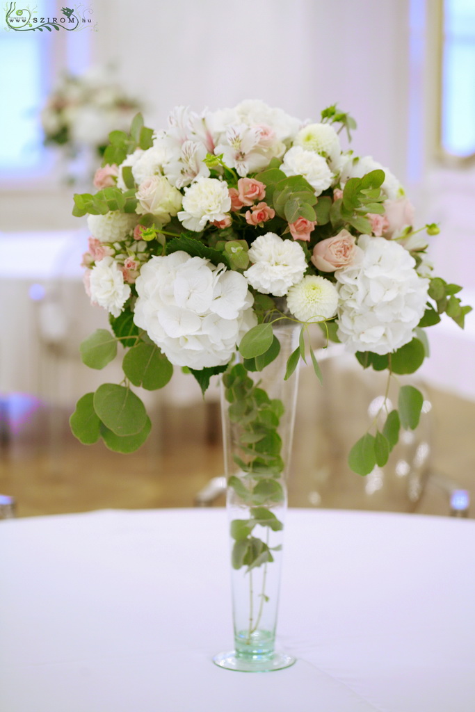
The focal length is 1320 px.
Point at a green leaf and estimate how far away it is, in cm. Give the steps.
Pixel: (197, 249)
Opposite edges: (170, 241), (228, 260)
Size in the image = sqrt((228 - 170)^2 + (260 - 241)^2) = 61 px
Real size: about 8.2 cm
Distance = focal length * real size / size in the image = 1320 * 8.2 / 61 = 177.4 cm
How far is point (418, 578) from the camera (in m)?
2.269
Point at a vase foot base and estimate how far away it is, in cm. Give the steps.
Pixel: (254, 662)
Opposite edges: (213, 661), (294, 662)
Size in the image = sqrt((294 - 213)^2 + (662 - 661)^2) = 81 px
Real size: about 11.8 cm
Distance = focal length * real size / size in the image = 1320 * 11.8 / 81 = 192.3 cm
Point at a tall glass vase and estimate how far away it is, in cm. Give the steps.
Pixel: (259, 496)
Opposite edges: (253, 669), (278, 322)
Size in the image = sqrt((278 - 253)^2 + (669 - 322)^2) = 348 px
Real size: about 49.9 cm
Distance = focal length * real size / size in the image = 1320 * 49.9 / 348 = 189.3 cm
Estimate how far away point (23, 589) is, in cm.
221.2
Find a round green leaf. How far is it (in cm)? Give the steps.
Pixel: (119, 409)
Opposite edges: (97, 388), (142, 429)
Size in the image = sqrt((142 - 97)^2 + (429 - 388)^2) = 61 px
Real size: about 8.6 cm
Distance = focal length * real size / size in the image = 1320 * 8.6 / 61 = 186.1 cm
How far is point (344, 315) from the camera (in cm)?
181.1
